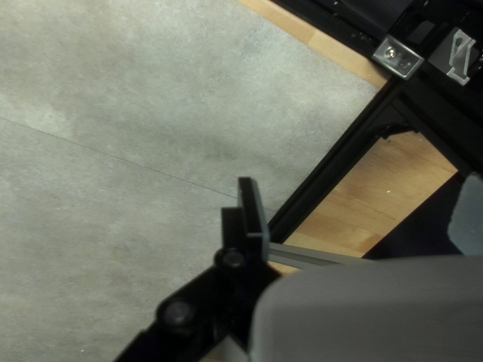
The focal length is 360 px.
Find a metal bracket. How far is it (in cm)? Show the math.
Position in the image: (394, 55)
Endpoints: (379, 45), (416, 70)
Size in the image = sqrt((416 - 379)**2 + (70 - 45)**2) = 45 px
True size ~ 3.6 cm
Distance = focal length * true size / size in the image = 360 * 3.6 / 45 = 28.8 cm
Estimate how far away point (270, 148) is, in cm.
34.7
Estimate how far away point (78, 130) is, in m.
0.32
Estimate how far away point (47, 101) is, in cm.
29.7
